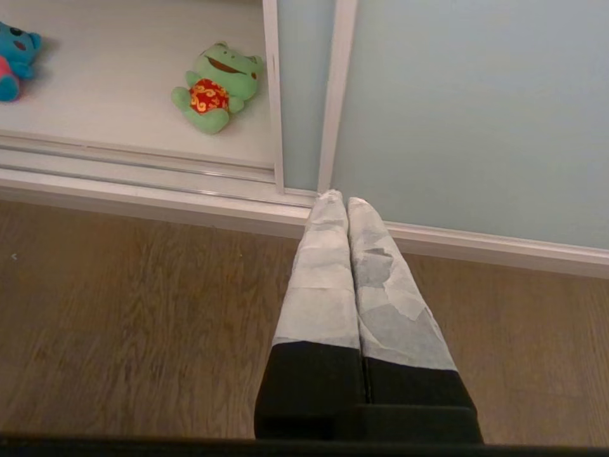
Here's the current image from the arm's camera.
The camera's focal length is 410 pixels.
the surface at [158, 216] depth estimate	76.2 cm
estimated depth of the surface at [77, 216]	76.9 cm
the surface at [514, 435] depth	63.4 cm
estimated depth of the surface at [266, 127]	77.9 cm
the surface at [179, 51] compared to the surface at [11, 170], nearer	The surface at [11, 170]
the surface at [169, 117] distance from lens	78.0 cm
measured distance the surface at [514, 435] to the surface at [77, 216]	84.2 cm
